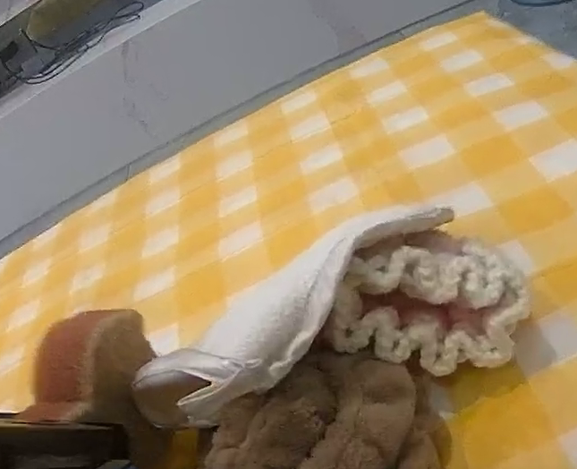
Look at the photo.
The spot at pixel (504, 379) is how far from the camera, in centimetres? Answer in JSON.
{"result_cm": 25}
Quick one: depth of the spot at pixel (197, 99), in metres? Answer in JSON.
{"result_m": 1.67}
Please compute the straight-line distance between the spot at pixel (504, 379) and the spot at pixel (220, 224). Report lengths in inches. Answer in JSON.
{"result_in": 9}
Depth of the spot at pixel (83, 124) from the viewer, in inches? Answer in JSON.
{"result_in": 65}
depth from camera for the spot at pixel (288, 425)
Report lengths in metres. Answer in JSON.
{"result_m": 0.21}
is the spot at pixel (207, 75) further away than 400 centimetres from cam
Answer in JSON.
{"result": false}
